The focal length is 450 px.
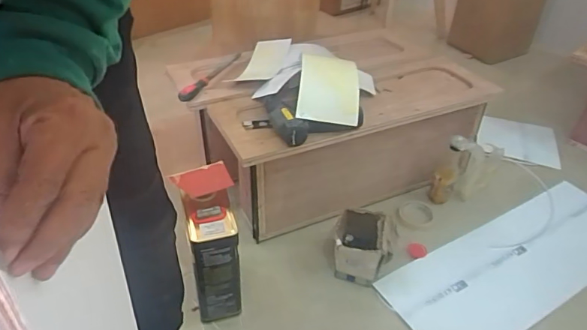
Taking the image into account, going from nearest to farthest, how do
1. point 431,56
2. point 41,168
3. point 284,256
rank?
point 41,168
point 284,256
point 431,56

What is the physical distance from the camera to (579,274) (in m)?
1.09

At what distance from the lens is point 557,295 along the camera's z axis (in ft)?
3.58

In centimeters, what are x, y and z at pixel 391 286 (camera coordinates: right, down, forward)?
(21.8, 26.9, 100.4)

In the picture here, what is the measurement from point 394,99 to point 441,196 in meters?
0.28

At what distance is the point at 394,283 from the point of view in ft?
3.33

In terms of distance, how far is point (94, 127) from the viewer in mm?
263

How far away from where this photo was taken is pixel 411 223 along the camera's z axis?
3.758 feet

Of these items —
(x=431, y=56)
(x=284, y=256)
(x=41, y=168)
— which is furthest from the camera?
(x=431, y=56)

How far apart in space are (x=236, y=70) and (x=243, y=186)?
30.7 centimetres

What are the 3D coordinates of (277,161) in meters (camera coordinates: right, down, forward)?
(-0.034, -0.007, 0.950)

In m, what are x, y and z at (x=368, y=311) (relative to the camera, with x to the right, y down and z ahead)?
(0.162, 0.315, 0.969)

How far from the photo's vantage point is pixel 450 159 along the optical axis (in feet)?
3.77

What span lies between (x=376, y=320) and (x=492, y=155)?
686mm

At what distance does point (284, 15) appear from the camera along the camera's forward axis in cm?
138.0

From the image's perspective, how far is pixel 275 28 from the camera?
1.37m

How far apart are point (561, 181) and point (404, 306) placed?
24.67 inches

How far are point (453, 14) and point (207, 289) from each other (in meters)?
1.60

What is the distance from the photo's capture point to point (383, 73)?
1253 millimetres

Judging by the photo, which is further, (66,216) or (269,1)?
(269,1)

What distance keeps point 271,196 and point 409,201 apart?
400mm

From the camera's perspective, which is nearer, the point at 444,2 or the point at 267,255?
the point at 267,255

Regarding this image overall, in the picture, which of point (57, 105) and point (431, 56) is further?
point (431, 56)
